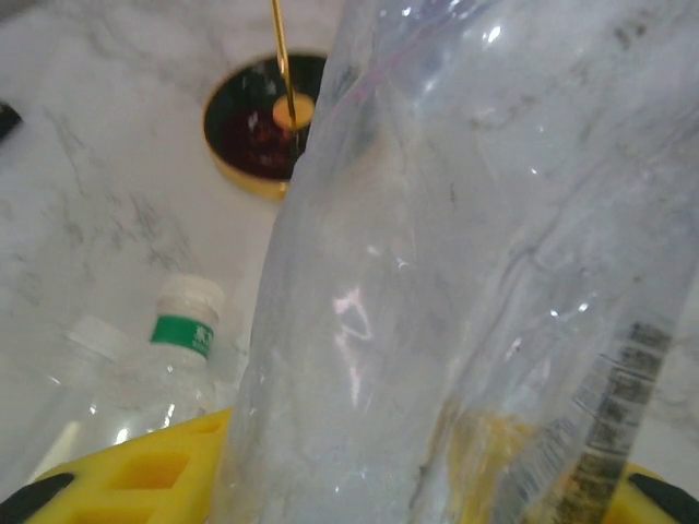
**Depth to the spot at (193, 473), please. (in inches)**
2.5 in.

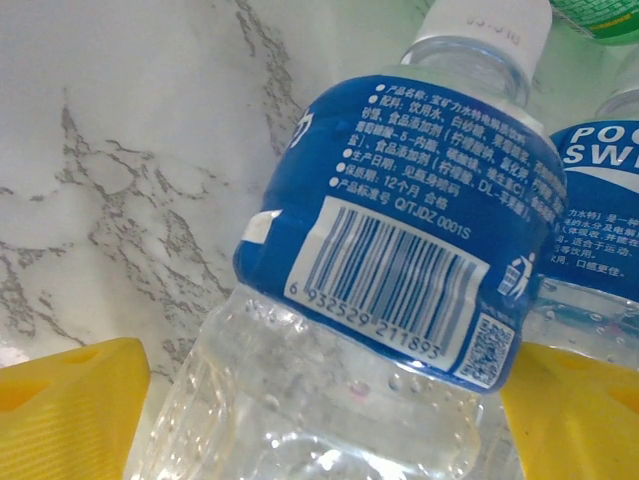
**Depth to the spot at (514, 337), please. (in inches)**
2.8 in.

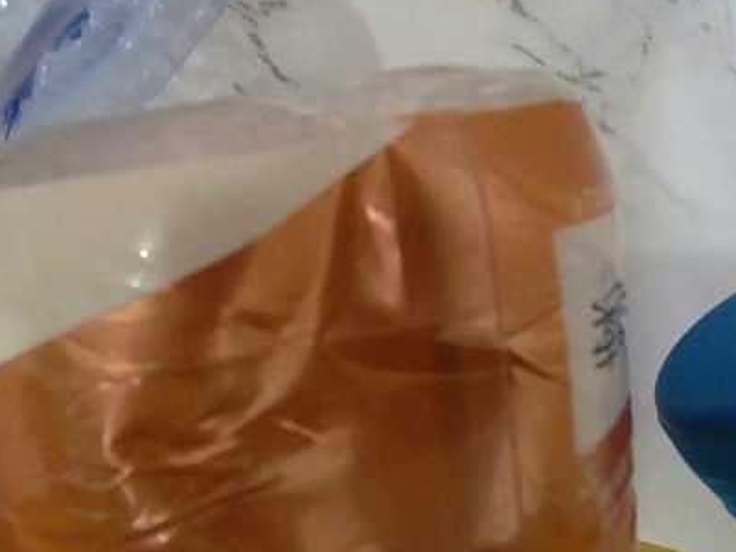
**Depth to the spot at (409, 260), please. (in inches)**
2.4 in.

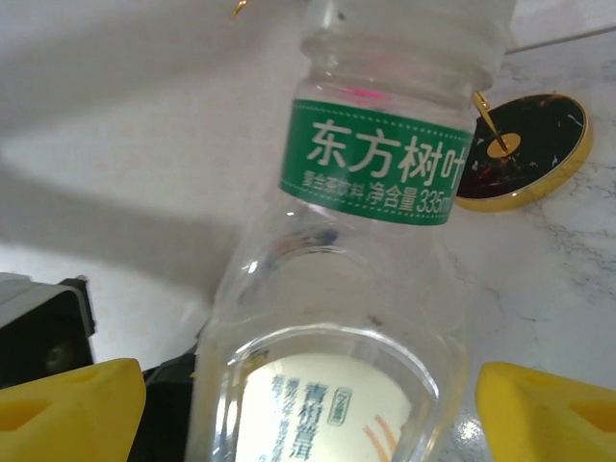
**Depth to the spot at (180, 100), please. (in inches)**
24.5 in.

